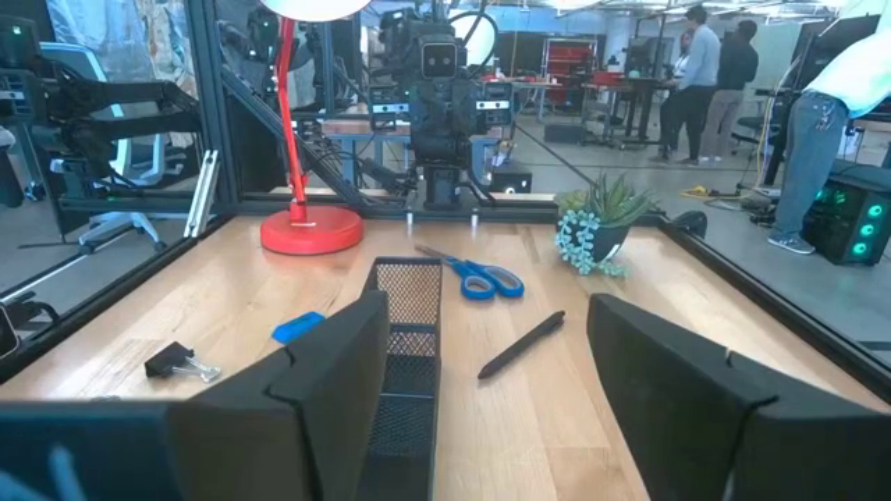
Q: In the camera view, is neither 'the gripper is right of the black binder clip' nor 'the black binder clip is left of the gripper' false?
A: yes
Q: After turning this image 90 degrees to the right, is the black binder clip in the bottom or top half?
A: top
